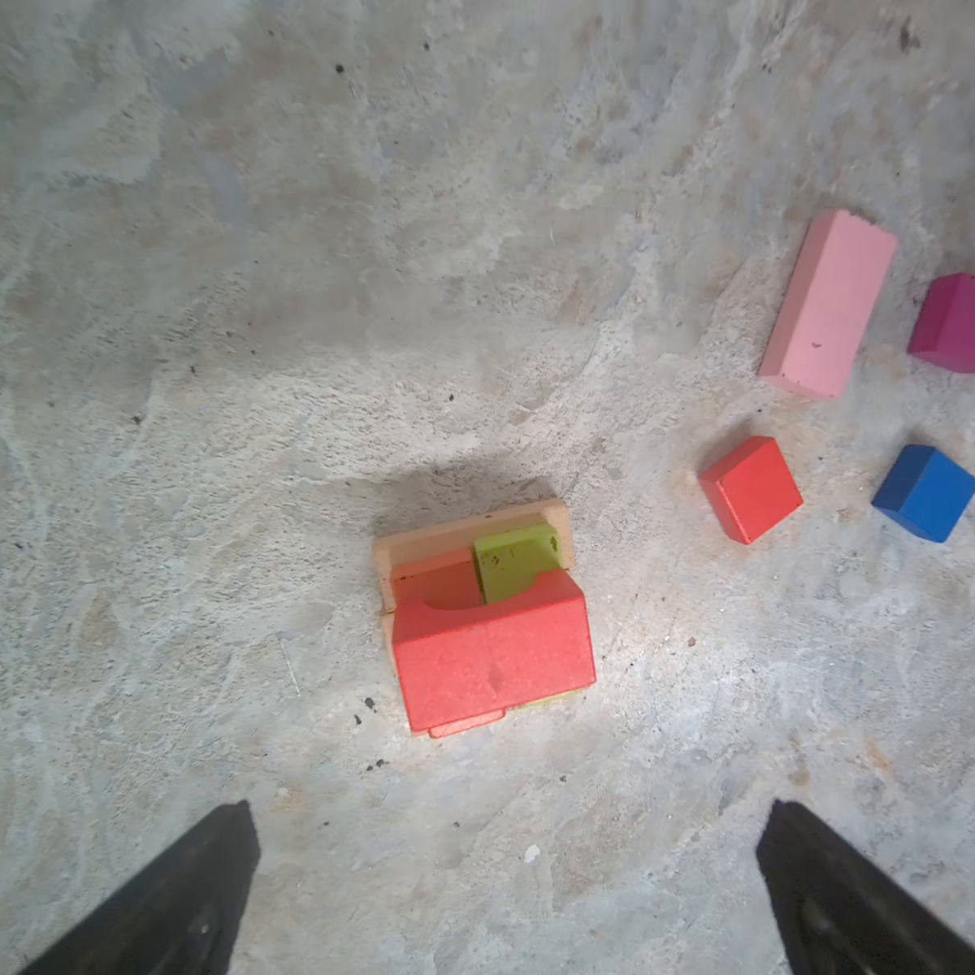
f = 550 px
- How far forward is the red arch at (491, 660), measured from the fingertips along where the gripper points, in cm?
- approx. 7.0 centimetres
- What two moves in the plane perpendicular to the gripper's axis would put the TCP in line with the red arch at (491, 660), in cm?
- left 0.5 centimetres, then down 2.4 centimetres
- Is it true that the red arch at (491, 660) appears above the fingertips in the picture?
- yes
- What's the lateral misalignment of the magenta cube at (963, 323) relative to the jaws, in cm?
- right 18.5 centimetres
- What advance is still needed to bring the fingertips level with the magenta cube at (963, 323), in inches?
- approx. 6.6 inches
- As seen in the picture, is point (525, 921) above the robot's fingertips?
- no
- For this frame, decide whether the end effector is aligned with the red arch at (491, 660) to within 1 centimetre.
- no
